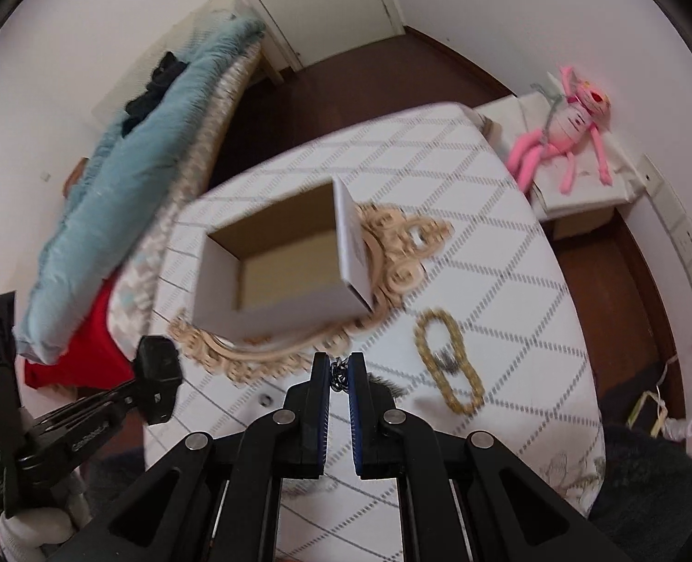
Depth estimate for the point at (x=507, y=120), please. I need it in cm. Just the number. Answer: 60.3
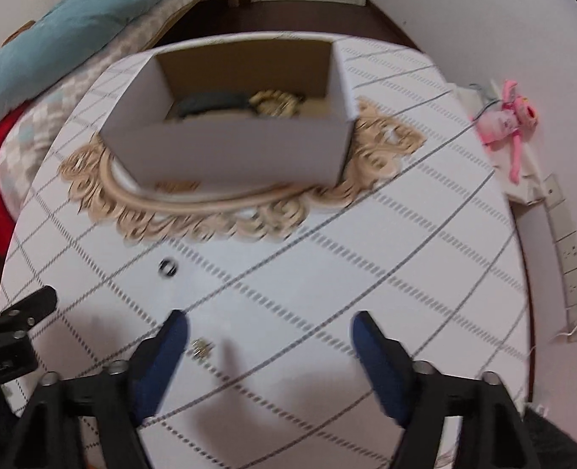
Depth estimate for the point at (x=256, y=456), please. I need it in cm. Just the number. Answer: 12.2
